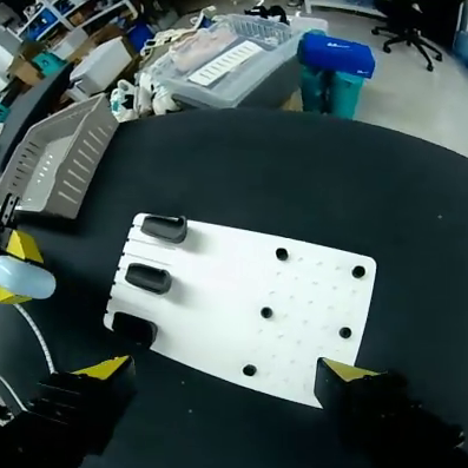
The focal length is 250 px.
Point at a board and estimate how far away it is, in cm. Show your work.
Pixel: (198, 275)
Edges: (218, 377), (258, 232)
Size in pixels = sqrt((258 - 218)^2 + (377 - 232)^2) = 150 px
Physical size: about 16.0 cm
Depth = focal length * physical size / size in pixels = 250 * 16.0 / 150 = 26.7 cm
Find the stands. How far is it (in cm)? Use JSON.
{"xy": [147, 278], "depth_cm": 25.4}
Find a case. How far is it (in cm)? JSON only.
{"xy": [24, 276], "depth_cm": 12.4}
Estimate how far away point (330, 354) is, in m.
0.217
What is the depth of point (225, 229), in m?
0.274
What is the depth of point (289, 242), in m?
0.251
